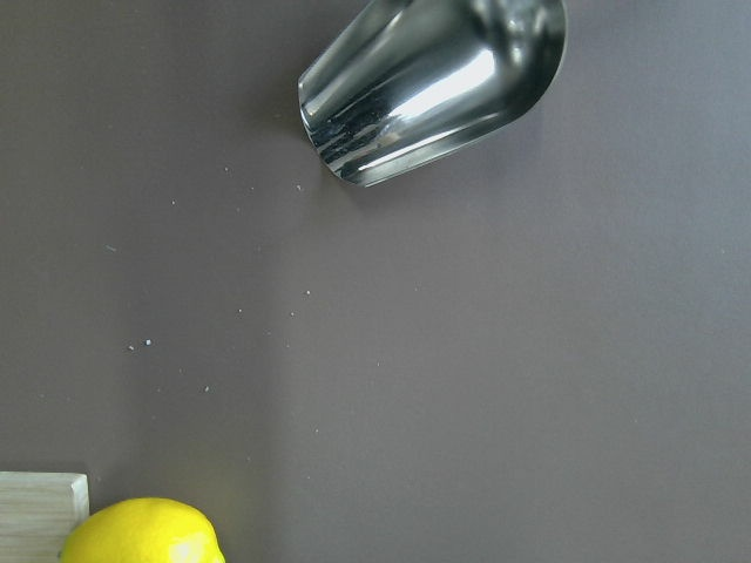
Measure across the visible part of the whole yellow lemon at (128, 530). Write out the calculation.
Real span ~ 7.9 cm
Endpoints: (73, 530), (214, 530)
Span in the image = 214 - 73 = 141 px
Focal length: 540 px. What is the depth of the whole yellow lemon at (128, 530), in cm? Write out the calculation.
Distance = focal length * real span / span in the image = 540 * 7.9 / 141 = 30.3 cm
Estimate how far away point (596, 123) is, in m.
0.32
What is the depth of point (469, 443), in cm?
34.4
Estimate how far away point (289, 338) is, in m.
0.34
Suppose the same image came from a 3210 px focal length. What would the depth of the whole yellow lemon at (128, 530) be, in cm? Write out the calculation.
Distance = focal length * real span / span in the image = 3210 * 7.9 / 141 = 179.9 cm
